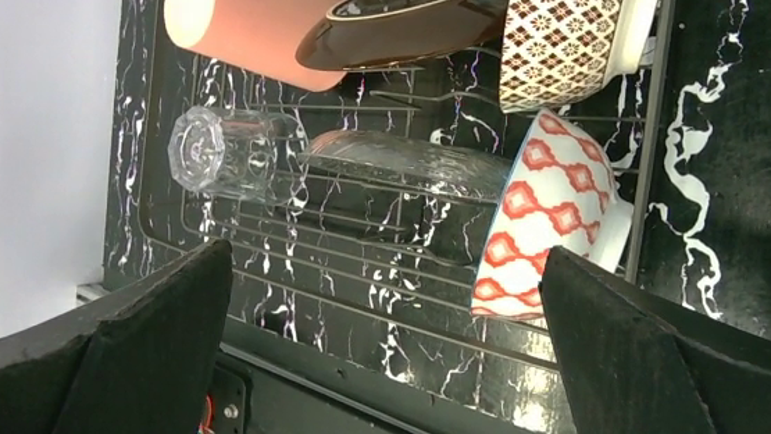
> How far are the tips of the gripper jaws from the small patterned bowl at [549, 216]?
Roughly 114 millimeters.
